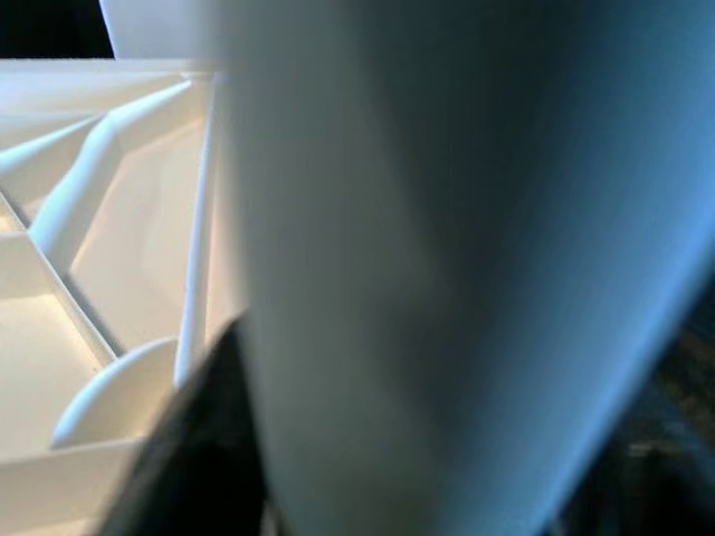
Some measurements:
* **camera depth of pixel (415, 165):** 51 mm.
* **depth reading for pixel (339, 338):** 61 mm.
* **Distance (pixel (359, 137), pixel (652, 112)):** 32 mm.
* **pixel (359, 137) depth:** 51 mm.
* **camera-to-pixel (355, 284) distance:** 58 mm.
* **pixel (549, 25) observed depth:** 44 mm.
